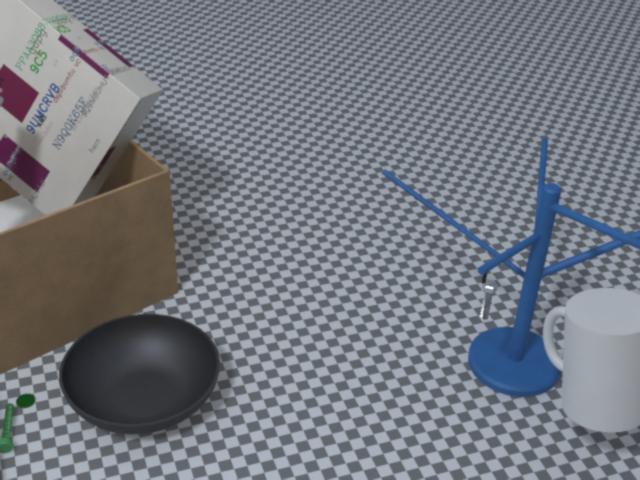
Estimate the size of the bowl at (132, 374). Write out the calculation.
Real size: about 15.8 cm
Opposite edges: (59, 374), (218, 374)
Apparent size = 218 - 59 = 159 px
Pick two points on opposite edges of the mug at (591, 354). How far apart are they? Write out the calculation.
Real size: about 12.7 cm
Opposite edges: (591, 289), (591, 429)
Apparent size = 429 - 289 = 140 px
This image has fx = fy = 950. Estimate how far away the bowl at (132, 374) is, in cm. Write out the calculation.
Depth = focal length * real size / apparent size = 950 * 15.8 / 159 = 94.4 cm
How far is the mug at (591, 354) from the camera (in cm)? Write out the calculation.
Depth = focal length * real size / apparent size = 950 * 12.7 / 140 = 86.2 cm
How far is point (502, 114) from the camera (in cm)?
148.5
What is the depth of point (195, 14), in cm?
174.2
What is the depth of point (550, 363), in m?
1.024
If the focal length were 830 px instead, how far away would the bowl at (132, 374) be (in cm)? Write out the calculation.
Depth = focal length * real size / apparent size = 830 * 15.8 / 159 = 82.5 cm
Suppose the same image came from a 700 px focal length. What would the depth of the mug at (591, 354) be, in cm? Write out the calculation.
Depth = focal length * real size / apparent size = 700 * 12.7 / 140 = 63.5 cm
